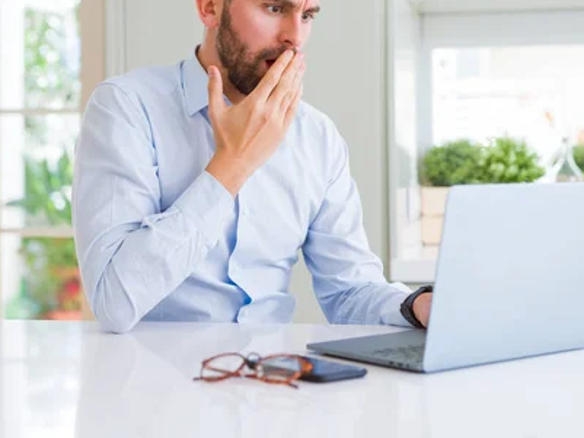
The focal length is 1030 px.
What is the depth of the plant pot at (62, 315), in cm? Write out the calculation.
Opposite edges: (47, 315), (83, 315)
Physical size parallel to the image plane ≈ 12.6 cm
Size in pixels = 83 − 47 = 36 px
Distance from the camera = focal length × physical size / size in pixels = 1030 × 12.6 / 36 = 360.5 cm
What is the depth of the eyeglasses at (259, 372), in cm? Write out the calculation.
Opposite edges: (201, 361), (312, 369)
Physical size parallel to the image plane ≈ 13.5 cm
Size in pixels = √((312 − 201)² + (369 − 361)²) = 111 px
Distance from the camera = focal length × physical size / size in pixels = 1030 × 13.5 / 111 = 125.3 cm
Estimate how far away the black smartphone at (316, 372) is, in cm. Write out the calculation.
Opposite edges: (267, 359), (362, 377)
Physical size parallel to the image plane ≈ 11.7 cm
Size in pixels = √((362 − 267)² + (377 − 359)²) = 97 px
Distance from the camera = focal length × physical size / size in pixels = 1030 × 11.7 / 97 = 124.2 cm
